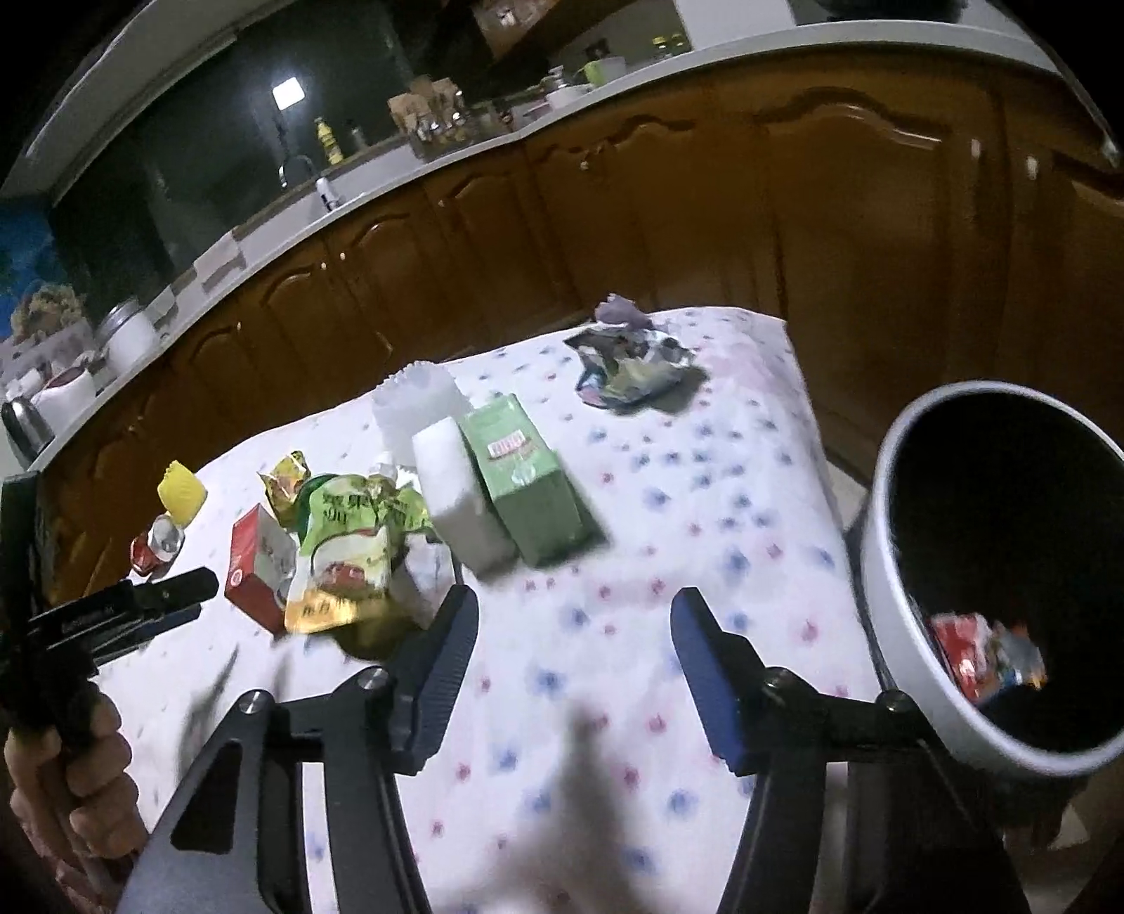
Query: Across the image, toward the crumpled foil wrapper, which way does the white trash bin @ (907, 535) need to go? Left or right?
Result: left
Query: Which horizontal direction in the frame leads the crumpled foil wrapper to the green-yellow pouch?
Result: left
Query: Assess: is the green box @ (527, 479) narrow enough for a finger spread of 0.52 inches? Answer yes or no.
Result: no
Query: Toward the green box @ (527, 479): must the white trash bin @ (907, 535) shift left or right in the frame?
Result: left
